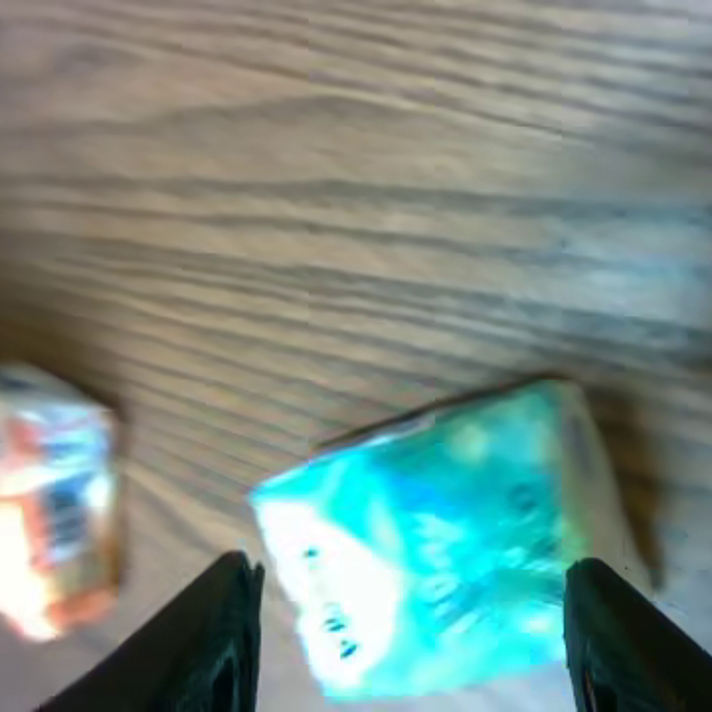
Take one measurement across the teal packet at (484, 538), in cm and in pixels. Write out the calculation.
Real size ≈ 7.0 cm
Opposite edges: (296, 604), (615, 493)
Size in pixels = √((615 - 296)² + (604 - 493)²) = 338 px
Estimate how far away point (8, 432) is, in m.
0.181
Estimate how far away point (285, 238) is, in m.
0.161
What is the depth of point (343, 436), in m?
0.164
